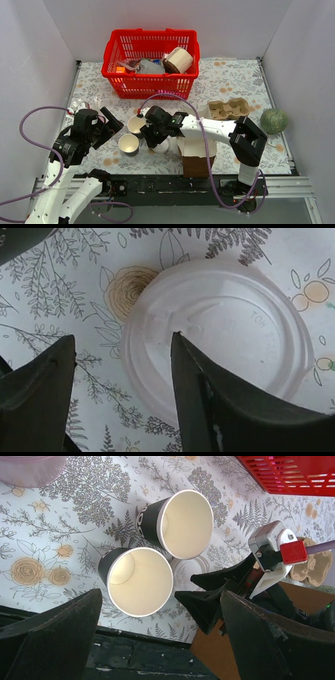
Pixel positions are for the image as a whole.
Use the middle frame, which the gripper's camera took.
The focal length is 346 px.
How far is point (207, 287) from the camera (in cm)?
17.3
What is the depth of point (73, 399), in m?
0.248
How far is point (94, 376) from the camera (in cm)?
23.7
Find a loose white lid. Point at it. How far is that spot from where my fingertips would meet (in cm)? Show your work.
Where the fingertips would meet: pixel (122, 342), depth ≈ 14.9 cm
Loose white lid: pixel (218, 335), depth ≈ 18.2 cm
Forward = object depth - fingertip depth = 18.2 - 14.9 = 3.3 cm
Right of the fingertips ≈ 5.0 cm
Down from the fingertips ≈ 0.0 cm
Straight-line distance = sqrt(forward^2 + right^2 + down^2) = sqrt(3.3^2 + 5.0^2 + 0.0^2) = 6.0 cm
